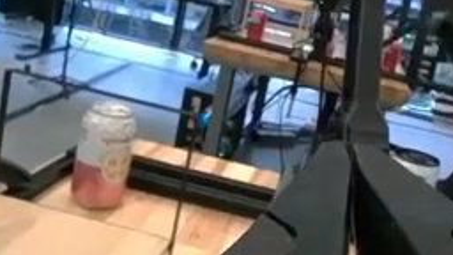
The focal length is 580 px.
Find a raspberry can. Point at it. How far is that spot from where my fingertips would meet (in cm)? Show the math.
Where the fingertips would meet: pixel (348, 169), depth ~ 11.0 cm
Raspberry can: pixel (103, 158), depth ~ 68.7 cm
Ahead = object depth - fingertip depth = 68.7 - 11.0 = 57.7 cm
Right of the fingertips ~ -24.0 cm
Down from the fingertips ~ 8.8 cm
Total distance = sqrt(ahead**2 + right**2 + down**2) = sqrt(57.7**2 + (-24.0)**2 + 8.8**2) = 63.1 cm
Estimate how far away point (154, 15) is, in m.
4.545
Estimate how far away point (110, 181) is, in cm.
69.7
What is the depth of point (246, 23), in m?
2.411
